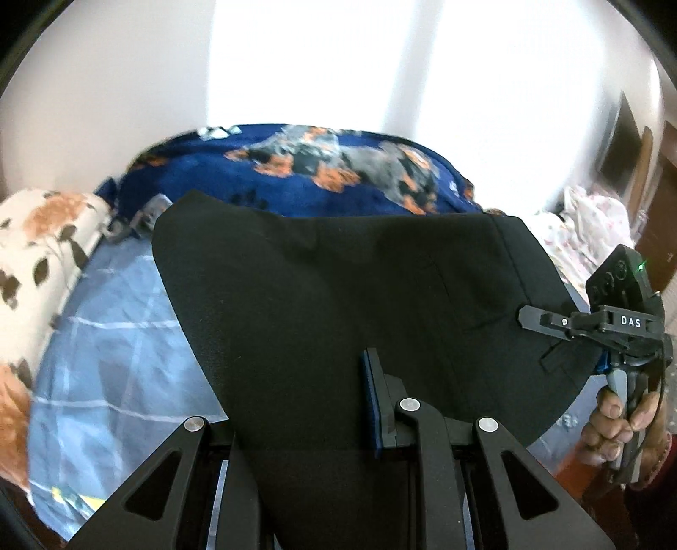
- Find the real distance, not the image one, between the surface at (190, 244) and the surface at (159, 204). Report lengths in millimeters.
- Approximately 338 millimeters
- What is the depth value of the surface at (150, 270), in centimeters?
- Approximately 33.4 centimeters
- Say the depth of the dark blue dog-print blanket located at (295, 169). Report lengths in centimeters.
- Approximately 41.1 centimeters
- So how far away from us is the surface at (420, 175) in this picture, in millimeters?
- Approximately 488 millimeters
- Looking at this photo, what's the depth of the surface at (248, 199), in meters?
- Approximately 0.385 meters
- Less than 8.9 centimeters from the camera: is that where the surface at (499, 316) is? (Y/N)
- N
